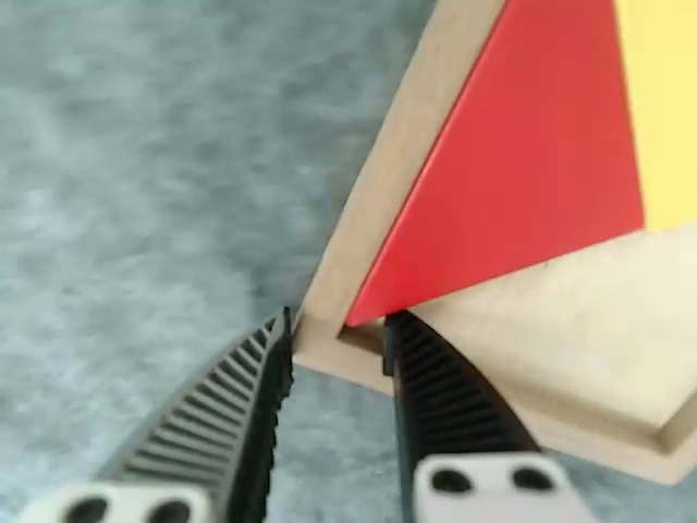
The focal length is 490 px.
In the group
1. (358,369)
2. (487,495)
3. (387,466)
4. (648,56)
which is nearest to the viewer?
(487,495)

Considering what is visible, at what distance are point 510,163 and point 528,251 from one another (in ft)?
0.066

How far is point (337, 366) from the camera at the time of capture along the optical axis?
4.58 inches

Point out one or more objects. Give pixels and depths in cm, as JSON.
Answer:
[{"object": "wooden tray", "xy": [381, 184], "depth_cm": 10.0}, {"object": "red triangle", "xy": [523, 184], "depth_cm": 9.9}]

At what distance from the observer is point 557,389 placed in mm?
127

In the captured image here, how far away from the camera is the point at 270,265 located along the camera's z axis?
111mm

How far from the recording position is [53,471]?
0.137 meters

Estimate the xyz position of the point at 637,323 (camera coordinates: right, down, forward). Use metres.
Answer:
(0.071, 0.015, 0.122)

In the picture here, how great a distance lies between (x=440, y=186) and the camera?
9.8 cm

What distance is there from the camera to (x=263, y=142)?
10.0 cm

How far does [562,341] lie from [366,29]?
86mm

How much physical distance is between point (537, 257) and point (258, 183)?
0.202 ft

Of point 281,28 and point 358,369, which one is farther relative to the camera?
point 358,369

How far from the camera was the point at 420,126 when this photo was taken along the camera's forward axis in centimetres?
9.5

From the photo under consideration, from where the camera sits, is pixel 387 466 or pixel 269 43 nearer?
pixel 269 43

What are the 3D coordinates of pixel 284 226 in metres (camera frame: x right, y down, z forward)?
(-0.014, -0.008, 0.107)

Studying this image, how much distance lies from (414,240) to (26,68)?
82 millimetres

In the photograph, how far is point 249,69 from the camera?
0.309 feet
